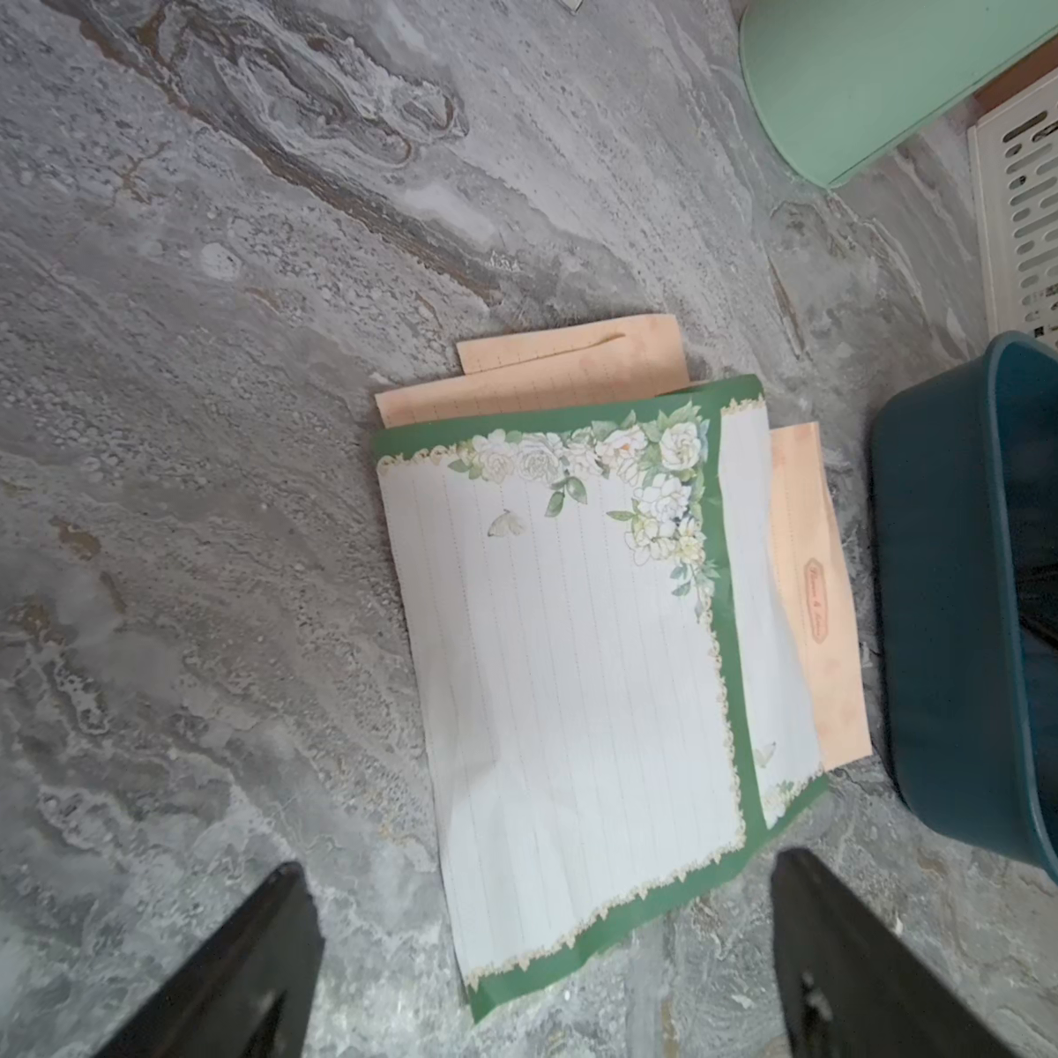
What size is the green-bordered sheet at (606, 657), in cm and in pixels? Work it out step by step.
Physical span ≈ 16.7 cm
Edge pixels: (567, 409), (648, 919)
Span in the image = √((648 - 567)² + (919 - 409)²) = 516 px
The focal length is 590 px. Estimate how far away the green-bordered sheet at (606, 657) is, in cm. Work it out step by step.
Depth = focal length · physical span / span in the image = 590 · 16.7 / 516 = 19.1 cm
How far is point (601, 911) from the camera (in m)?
0.197
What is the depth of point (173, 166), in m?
0.169
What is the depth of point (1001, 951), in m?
0.331
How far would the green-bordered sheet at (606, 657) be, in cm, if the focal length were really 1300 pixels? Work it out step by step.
Depth = focal length · physical span / span in the image = 1300 · 16.7 / 516 = 42.1 cm
